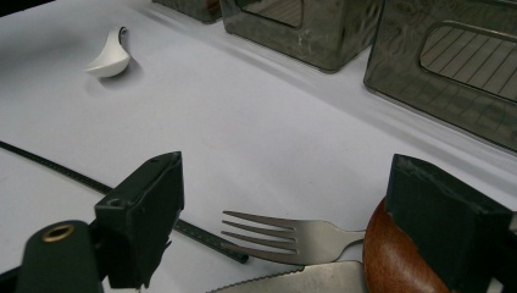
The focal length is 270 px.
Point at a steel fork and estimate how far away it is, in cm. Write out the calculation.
Position in the image: (274, 235)
Edges: (289, 262), (294, 219)
Span in pixels = √((294 − 289)² + (262 − 219)²) = 43 px
Physical span ≈ 2.2 cm
Depth = focal length × physical span ÷ span in pixels = 270 × 2.2 ÷ 43 = 13.8 cm
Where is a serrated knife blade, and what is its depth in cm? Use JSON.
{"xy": [305, 280], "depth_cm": 12.3}
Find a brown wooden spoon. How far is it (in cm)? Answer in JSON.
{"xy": [395, 261], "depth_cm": 10.8}
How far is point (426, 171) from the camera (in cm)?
7.6
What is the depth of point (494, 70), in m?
0.208
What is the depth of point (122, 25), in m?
0.351
